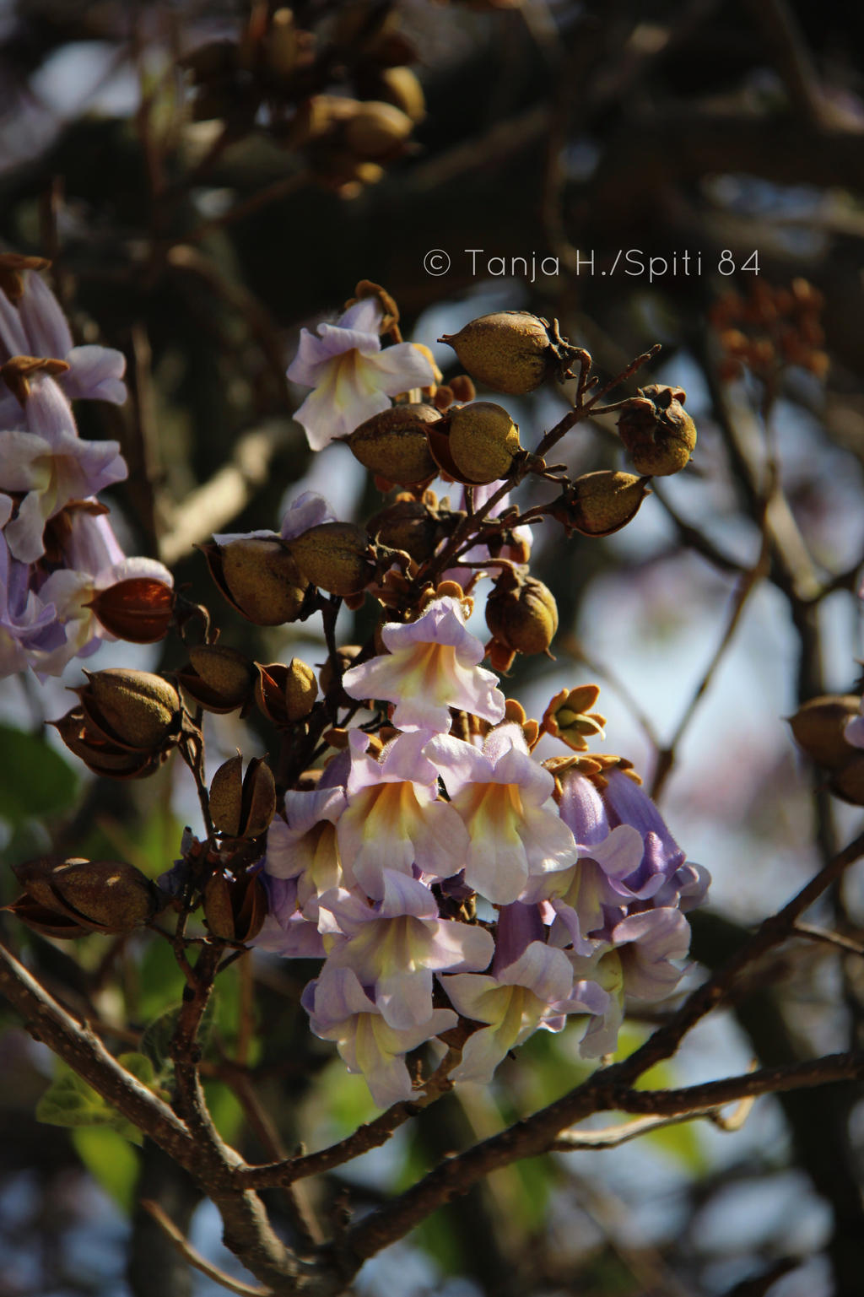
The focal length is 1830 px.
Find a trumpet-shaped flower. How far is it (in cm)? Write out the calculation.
Location: (504, 812)
Edge pixels: (462, 739), (524, 888)
Size in pixels = sqrt((524 - 462)**2 + (888 - 739)**2) = 161 px
Actual size ~ 4.4 cm
Depth = focal length * actual size / size in pixels = 1830 * 4.4 / 161 = 50.0 cm
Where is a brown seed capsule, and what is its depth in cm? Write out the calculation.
Location: (91, 891)
Edge pixels: (14, 872), (156, 908)
Size in pixels = sqrt((156 - 14)**2 + (908 - 872)**2) = 146 px
Actual size ~ 4.1 cm
Depth = focal length * actual size / size in pixels = 1830 * 4.1 / 146 = 51.4 cm
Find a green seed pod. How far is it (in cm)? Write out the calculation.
Location: (504, 350)
Edge pixels: (439, 338), (553, 361)
Size in pixels = sqrt((553 - 439)**2 + (361 - 338)**2) = 116 px
Actual size ~ 3.3 cm
Depth = focal length * actual size / size in pixels = 1830 * 3.3 / 116 = 52.1 cm
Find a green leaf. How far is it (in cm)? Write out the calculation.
Location: (83, 1104)
Edge pixels: (43, 1094), (140, 1132)
Size in pixels = sqrt((140 - 43)**2 + (1132 - 1094)**2) = 104 px
Actual size ~ 3.5 cm
Depth = focal length * actual size / size in pixels = 1830 * 3.5 / 104 = 61.6 cm
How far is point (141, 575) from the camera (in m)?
0.56
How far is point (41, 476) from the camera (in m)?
0.57
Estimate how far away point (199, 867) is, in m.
0.52
